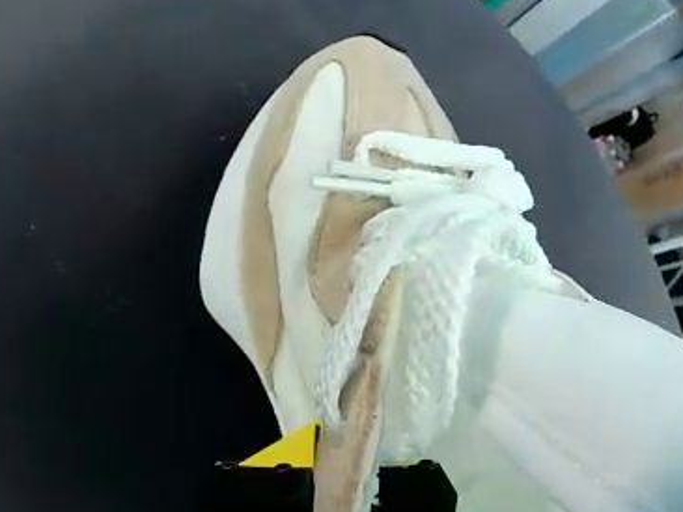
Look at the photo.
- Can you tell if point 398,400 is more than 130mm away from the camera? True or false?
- false
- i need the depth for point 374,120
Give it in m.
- 0.112m
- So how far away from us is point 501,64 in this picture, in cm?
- 35.6cm
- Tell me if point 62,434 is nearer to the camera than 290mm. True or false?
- true
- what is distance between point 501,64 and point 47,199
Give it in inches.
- 16.2in
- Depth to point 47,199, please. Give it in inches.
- 6.4in
